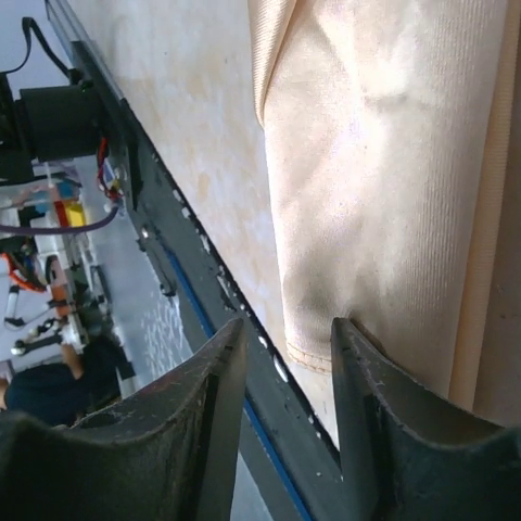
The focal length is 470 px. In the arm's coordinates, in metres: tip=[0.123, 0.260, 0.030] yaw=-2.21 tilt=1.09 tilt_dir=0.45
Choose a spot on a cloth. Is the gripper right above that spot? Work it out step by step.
Cloth: pixel (377, 70)
Where the gripper would land: (317, 319)
Gap right in the image ≈ 0.021 m
Gap up in the image ≈ 0.077 m
Image right, in the arm's axes = (cos(yaw), sin(yaw)) = (cos(-2.21), sin(-2.21)) = (-0.597, -0.803)
Image up, in the arm's axes = (-sin(yaw), cos(yaw)) = (0.803, -0.597)
Move = gap right × image right + gap up × image up = 0.021 × (-0.597, -0.803) + 0.077 × (0.803, -0.597) = (0.049, -0.063) m
Target = tip + move = (0.123, 0.260) + (0.049, -0.063) = (0.172, 0.197) m
Distance to move = √(0.049² + (-0.063)²) = 0.080 m
Lined up (within 0.02 m)? 0.080 ≥ 0.02, so no
